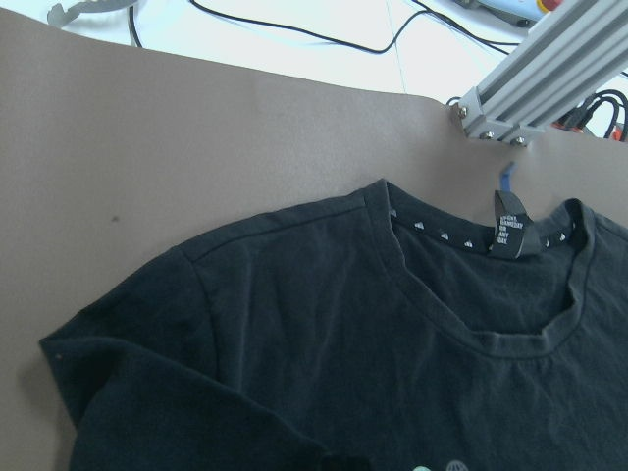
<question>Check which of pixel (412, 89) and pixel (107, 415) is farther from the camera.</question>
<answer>pixel (412, 89)</answer>
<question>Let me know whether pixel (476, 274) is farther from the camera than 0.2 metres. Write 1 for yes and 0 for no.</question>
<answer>1</answer>
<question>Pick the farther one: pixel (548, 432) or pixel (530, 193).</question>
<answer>pixel (530, 193)</answer>
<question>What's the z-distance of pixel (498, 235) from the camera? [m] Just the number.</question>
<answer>0.326</answer>
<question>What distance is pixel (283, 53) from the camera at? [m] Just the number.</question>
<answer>0.476</answer>
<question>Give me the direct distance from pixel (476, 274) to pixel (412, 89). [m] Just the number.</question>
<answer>0.287</answer>
